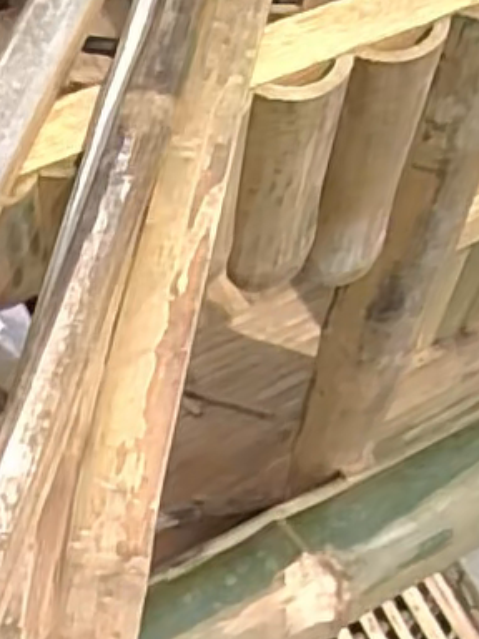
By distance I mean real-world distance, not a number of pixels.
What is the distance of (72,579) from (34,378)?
0.096 metres

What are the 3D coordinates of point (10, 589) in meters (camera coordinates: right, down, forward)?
(-0.099, 0.117, 0.441)

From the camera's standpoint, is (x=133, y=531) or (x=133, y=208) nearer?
(x=133, y=531)

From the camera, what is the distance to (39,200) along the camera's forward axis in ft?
1.975

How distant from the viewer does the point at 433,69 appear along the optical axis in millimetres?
701

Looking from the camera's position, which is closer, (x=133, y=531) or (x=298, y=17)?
(x=133, y=531)

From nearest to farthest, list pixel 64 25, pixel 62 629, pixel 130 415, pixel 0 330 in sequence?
pixel 62 629 → pixel 130 415 → pixel 64 25 → pixel 0 330

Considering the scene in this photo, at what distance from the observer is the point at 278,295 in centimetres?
205.7

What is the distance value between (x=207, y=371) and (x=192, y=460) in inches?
7.34

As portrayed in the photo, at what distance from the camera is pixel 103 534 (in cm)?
46.9

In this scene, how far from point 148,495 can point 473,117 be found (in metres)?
0.422

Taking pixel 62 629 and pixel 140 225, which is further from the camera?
pixel 140 225

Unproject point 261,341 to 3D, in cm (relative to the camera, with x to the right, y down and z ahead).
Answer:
(4.3, 4.3, 202.0)

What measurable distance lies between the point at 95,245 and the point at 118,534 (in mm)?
149

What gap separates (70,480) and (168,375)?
2.84 inches

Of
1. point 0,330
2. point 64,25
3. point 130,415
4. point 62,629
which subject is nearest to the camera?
point 62,629

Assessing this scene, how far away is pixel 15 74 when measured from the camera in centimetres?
62.0

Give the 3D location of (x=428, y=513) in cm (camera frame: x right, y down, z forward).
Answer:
(9.7, 10.0, 53.7)

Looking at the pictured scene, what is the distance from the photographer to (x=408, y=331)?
1.052 m

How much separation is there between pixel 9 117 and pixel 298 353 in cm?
144.7

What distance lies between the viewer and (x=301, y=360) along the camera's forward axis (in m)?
1.995

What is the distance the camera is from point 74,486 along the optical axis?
1.590ft

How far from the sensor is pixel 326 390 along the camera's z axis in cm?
120.2
